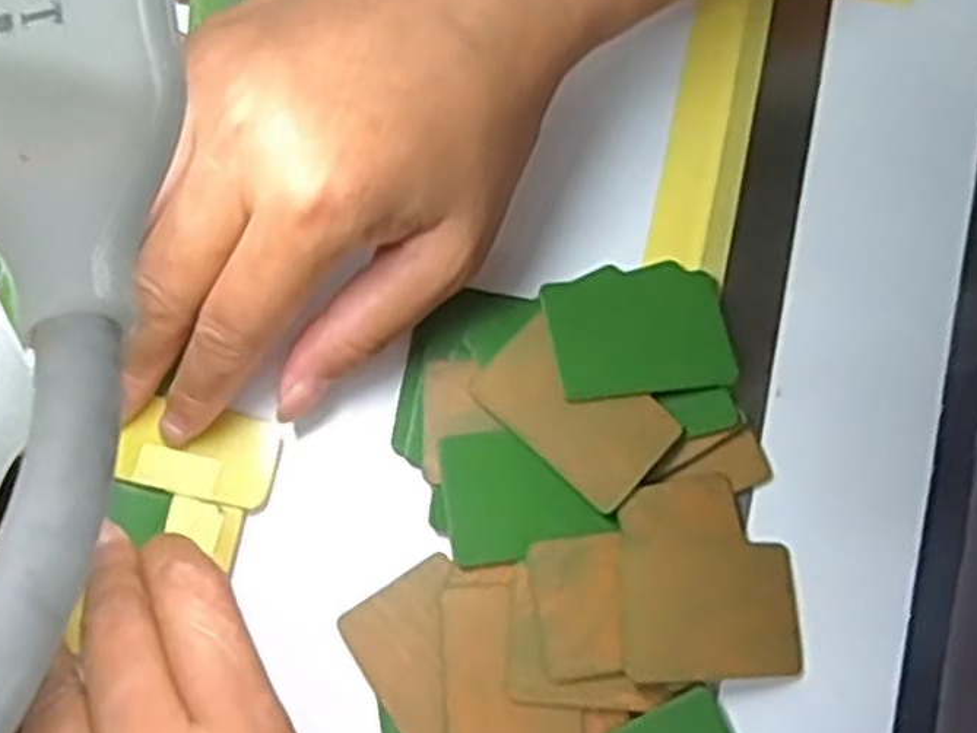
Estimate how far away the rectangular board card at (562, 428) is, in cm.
27.8
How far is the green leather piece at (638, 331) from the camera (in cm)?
28.5
